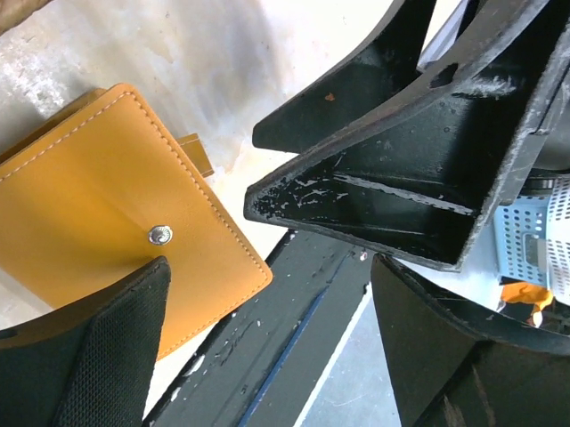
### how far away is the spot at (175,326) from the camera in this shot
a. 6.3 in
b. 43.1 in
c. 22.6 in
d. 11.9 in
a

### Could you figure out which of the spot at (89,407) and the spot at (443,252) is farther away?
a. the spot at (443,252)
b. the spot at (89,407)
a

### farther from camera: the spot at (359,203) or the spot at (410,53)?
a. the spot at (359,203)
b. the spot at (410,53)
b

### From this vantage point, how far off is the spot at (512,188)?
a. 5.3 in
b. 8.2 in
a

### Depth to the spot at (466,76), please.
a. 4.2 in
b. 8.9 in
a

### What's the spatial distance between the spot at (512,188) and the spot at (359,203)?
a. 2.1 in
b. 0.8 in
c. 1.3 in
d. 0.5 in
a

